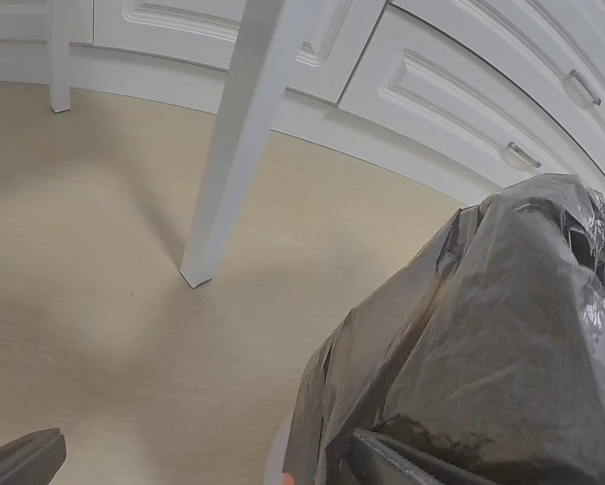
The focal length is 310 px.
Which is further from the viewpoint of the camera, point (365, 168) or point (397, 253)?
point (365, 168)

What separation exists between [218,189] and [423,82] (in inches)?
17.81

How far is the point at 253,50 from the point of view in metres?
0.147

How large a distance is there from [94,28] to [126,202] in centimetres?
30.4

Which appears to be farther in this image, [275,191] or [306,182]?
[306,182]

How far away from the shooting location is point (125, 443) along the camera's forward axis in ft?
0.579

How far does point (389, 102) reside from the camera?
52.6cm

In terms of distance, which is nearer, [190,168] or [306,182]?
[190,168]

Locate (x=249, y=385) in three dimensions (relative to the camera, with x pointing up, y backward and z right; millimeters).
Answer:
(-124, -253, -42)

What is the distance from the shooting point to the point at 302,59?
46.3cm

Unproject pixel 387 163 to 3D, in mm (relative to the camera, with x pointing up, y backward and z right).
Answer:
(154, -633, 170)

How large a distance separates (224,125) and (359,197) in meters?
0.375

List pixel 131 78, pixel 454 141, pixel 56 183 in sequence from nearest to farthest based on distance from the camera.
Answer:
pixel 56 183
pixel 131 78
pixel 454 141

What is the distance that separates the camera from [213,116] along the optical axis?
1.698 ft

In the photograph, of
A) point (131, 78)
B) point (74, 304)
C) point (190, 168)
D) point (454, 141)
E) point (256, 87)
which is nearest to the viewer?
point (256, 87)

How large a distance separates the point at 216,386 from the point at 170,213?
0.200 m

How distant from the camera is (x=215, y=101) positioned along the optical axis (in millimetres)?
505

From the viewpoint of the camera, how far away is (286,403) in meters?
0.259

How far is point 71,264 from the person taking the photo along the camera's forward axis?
24.2cm

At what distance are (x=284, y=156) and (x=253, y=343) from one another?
33.2 cm

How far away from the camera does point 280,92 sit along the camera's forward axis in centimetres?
16.8

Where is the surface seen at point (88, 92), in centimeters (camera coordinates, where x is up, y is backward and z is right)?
(27.5, -43.4, -34.5)

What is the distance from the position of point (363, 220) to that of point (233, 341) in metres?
0.292
